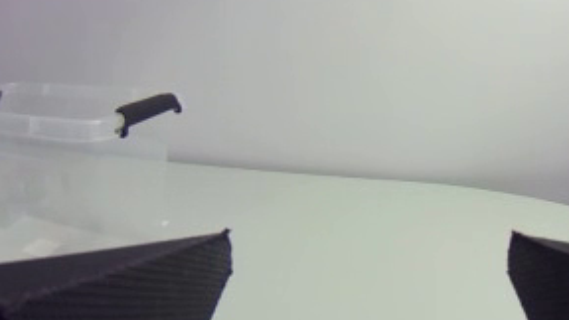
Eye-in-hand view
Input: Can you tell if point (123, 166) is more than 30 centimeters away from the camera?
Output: yes
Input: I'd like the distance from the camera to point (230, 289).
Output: about 44.4 centimeters
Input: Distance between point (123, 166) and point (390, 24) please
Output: about 52.1 centimeters
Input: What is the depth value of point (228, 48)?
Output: about 78.3 centimeters
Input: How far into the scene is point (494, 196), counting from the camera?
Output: about 70.4 centimeters
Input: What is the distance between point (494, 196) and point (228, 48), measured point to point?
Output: about 53.4 centimeters
